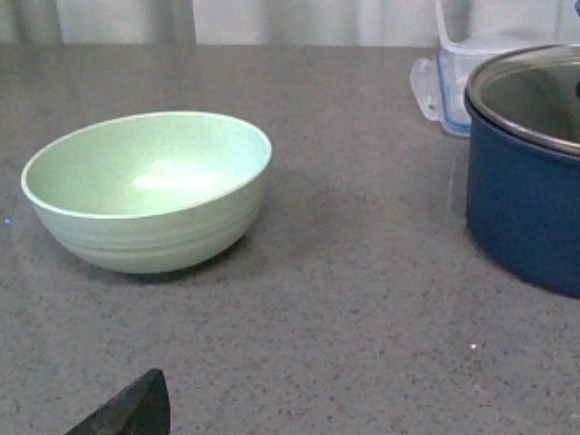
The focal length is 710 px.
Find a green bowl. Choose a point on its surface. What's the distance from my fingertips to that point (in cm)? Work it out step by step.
Where the fingertips would meet: at (444, 389), depth ≈ 10.0 cm
Green bowl: at (153, 190), depth ≈ 44.9 cm
Ahead = object depth − fingertip depth = 44.9 − 10.0 = 34.9 cm
Right of the fingertips ≈ -15.8 cm
Down from the fingertips ≈ -4.8 cm
Distance = √(ahead² + right² + down²) = √(34.9² + (-15.8)² + (-4.8)²) = 38.6 cm
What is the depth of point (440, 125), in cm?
57.7
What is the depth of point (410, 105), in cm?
61.2
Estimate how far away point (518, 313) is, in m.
0.365
